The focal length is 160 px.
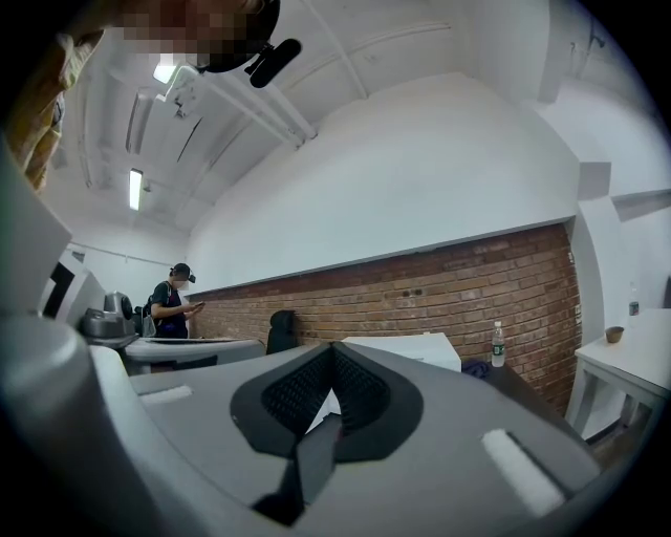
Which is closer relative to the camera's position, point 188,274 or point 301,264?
point 301,264

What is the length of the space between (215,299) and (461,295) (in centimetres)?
294.0

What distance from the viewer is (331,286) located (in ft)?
3.731

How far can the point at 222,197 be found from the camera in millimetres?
2321

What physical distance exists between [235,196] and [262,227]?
1121mm

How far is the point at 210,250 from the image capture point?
216.3 cm

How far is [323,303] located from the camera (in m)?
1.147

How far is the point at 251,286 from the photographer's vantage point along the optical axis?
162.7 cm

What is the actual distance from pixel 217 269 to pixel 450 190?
2.597 meters

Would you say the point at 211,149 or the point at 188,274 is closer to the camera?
the point at 188,274

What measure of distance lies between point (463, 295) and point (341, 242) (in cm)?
79.1

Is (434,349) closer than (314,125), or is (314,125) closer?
(434,349)

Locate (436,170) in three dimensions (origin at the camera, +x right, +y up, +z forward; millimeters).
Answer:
(604, 555, 762)

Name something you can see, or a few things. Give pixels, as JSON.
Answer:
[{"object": "water bottle", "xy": [496, 343]}]

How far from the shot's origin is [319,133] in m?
1.342

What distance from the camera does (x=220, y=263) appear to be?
73.10 inches

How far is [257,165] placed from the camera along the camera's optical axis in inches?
73.26

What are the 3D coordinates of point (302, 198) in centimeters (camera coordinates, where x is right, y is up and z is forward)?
(-27.4, 54.5, 125.4)
